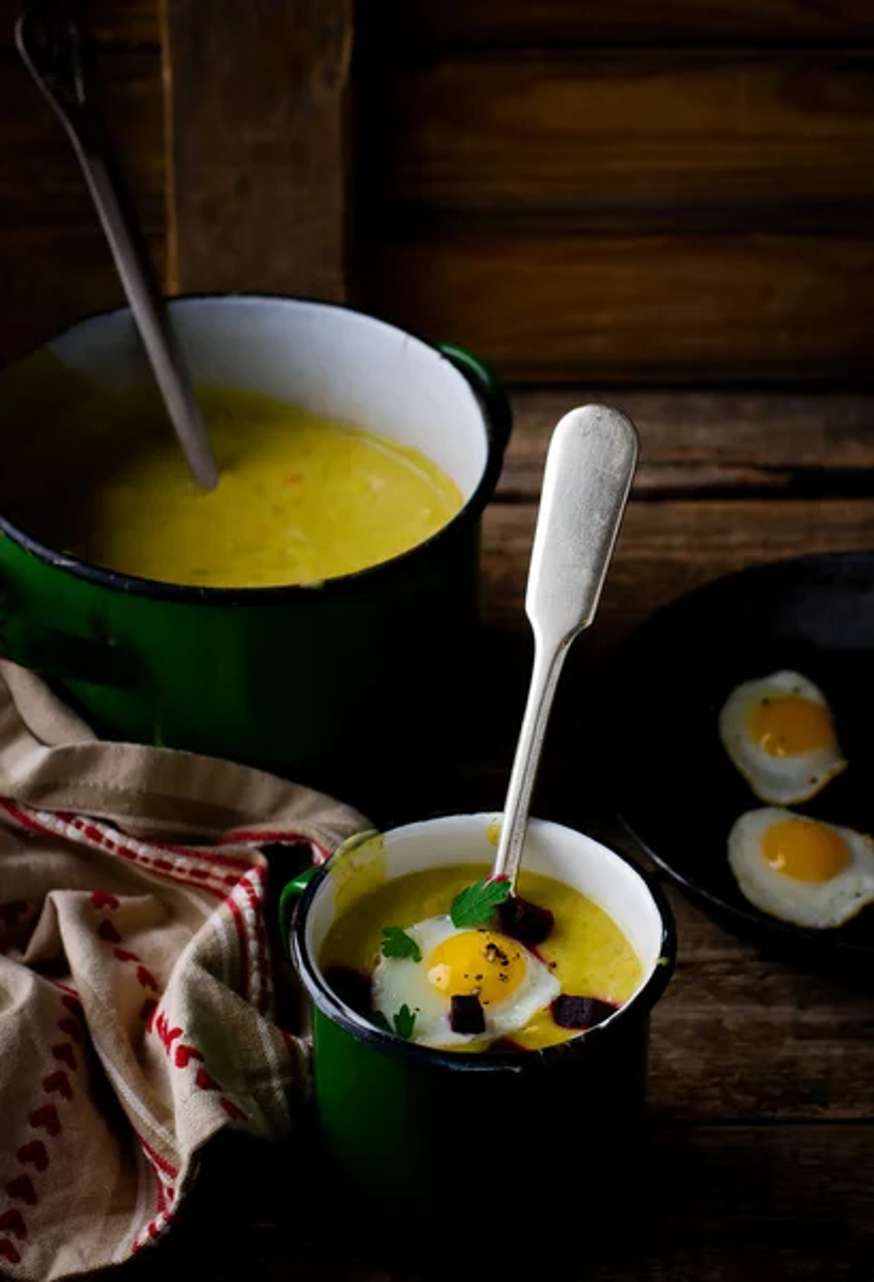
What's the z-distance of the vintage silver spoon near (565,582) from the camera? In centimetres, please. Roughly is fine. Approximately 79 cm.
